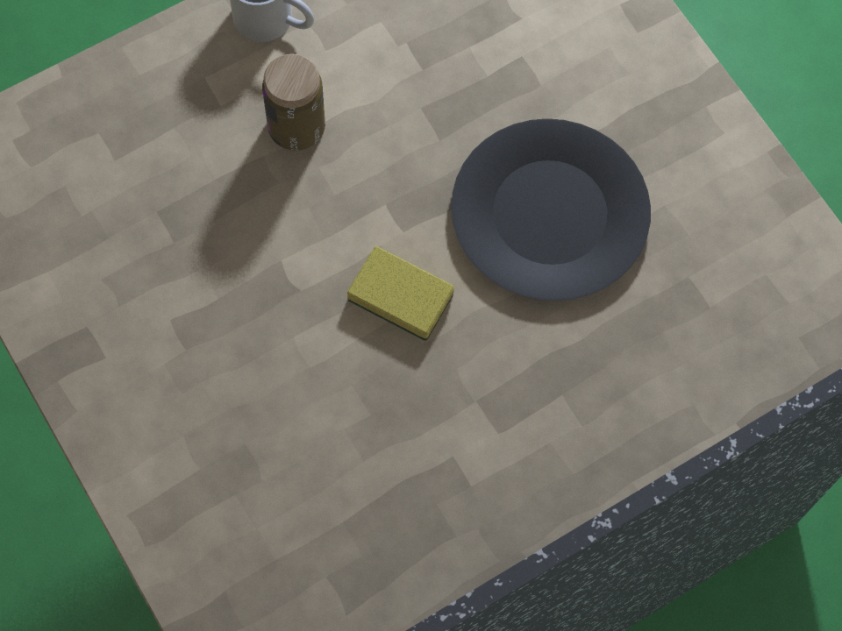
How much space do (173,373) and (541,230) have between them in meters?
0.454

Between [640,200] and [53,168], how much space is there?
687 mm

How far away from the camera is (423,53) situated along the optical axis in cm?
204.6

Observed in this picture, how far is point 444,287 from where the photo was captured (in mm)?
1911

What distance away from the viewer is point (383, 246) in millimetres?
1954

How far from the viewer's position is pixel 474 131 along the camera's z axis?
2.010m

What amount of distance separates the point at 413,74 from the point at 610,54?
0.792ft

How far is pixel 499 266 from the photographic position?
1.934m

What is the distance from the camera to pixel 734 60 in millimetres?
2938

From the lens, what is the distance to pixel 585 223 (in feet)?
6.446

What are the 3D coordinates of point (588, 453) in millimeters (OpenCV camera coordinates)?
(186, 153, 1869)

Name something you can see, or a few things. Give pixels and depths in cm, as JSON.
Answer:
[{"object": "jar", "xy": [294, 102], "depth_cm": 188.6}, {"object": "plate", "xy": [551, 209], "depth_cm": 197.0}]

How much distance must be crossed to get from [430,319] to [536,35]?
1.324 ft

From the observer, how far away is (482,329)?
1920 mm

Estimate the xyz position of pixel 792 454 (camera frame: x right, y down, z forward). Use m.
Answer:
(0.411, 0.154, 1.871)
